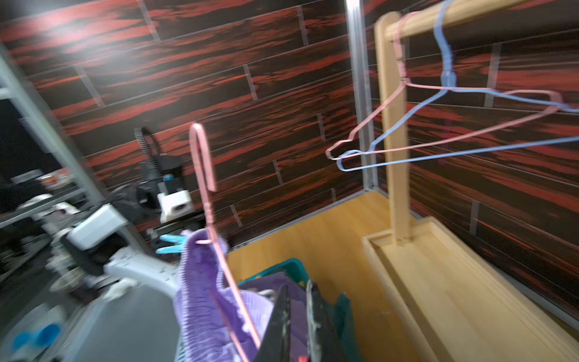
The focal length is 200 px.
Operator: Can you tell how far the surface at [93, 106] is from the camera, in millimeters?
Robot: 621 mm
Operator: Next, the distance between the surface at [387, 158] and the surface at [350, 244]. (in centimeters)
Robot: 32.8 cm
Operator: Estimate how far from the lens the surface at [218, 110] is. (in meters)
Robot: 0.722 m
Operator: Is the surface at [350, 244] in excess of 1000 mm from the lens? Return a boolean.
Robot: false
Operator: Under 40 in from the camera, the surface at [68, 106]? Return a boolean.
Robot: true
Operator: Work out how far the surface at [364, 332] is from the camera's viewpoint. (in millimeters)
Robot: 479 mm
